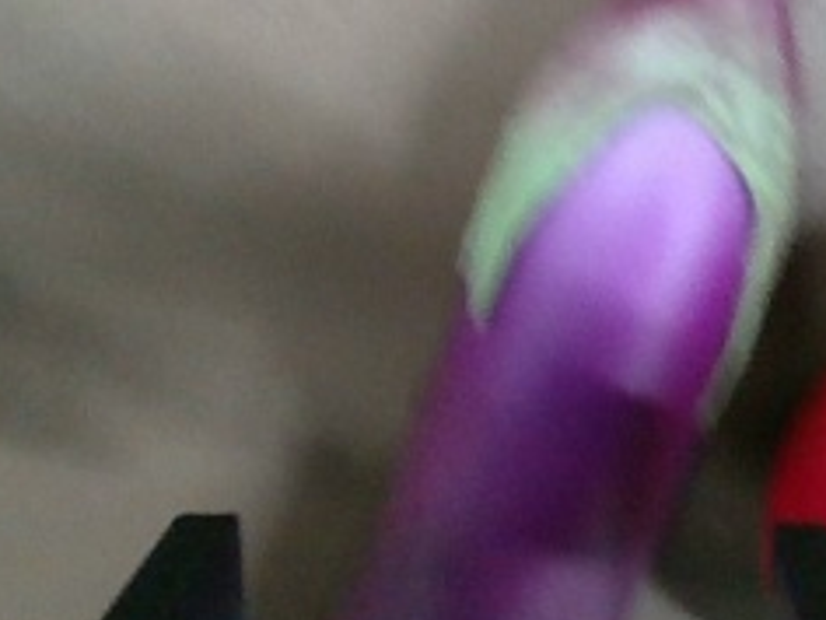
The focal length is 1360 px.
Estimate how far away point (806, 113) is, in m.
0.197
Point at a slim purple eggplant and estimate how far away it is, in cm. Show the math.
Position in the image: (635, 211)
Edges: (441, 360), (690, 463)
Apparent span = √((690 - 441)² + (463 - 360)²) = 269 px
Physical span ≈ 3.1 cm
Depth = focal length × physical span / apparent span = 1360 × 3.1 / 269 = 15.7 cm
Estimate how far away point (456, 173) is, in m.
0.190
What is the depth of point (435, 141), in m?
0.189
